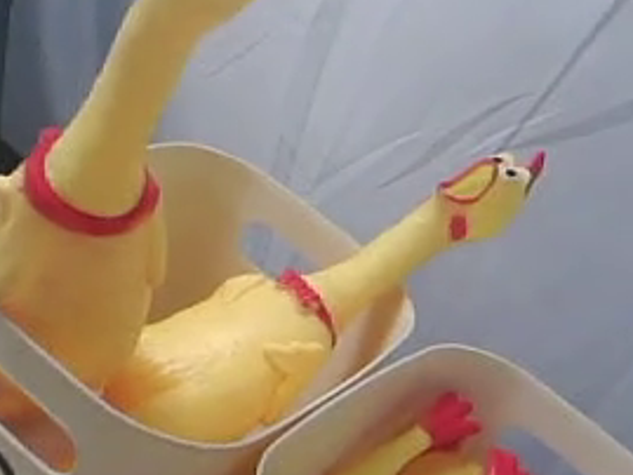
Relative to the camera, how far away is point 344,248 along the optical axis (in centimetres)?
65.3

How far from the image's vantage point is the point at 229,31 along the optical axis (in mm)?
870

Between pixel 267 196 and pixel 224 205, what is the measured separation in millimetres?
26

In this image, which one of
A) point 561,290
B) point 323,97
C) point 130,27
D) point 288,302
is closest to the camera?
point 130,27

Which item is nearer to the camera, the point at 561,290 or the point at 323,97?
the point at 561,290

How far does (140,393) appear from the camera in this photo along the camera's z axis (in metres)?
0.56

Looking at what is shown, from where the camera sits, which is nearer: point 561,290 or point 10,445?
point 10,445

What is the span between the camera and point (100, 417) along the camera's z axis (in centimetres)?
44.9

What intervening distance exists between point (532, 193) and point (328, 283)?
0.20 meters

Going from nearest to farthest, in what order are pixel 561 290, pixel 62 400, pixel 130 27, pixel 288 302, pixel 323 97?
pixel 130 27
pixel 62 400
pixel 288 302
pixel 561 290
pixel 323 97

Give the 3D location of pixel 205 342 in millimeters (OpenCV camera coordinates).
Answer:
(-56, 53, 583)

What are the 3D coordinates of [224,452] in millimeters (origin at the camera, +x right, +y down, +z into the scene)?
(-37, 87, 461)

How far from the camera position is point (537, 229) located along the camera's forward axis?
76.4cm

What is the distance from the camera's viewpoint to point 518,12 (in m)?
0.74

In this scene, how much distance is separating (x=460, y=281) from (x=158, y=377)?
297 mm

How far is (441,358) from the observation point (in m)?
0.61

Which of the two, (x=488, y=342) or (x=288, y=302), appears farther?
(x=488, y=342)

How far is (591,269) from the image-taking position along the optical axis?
751 millimetres

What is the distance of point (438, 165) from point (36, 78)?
1.620 ft

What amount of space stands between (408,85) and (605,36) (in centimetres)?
13.7

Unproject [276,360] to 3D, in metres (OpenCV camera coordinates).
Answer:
(-0.020, 0.062, 0.582)

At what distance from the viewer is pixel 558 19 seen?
0.73m
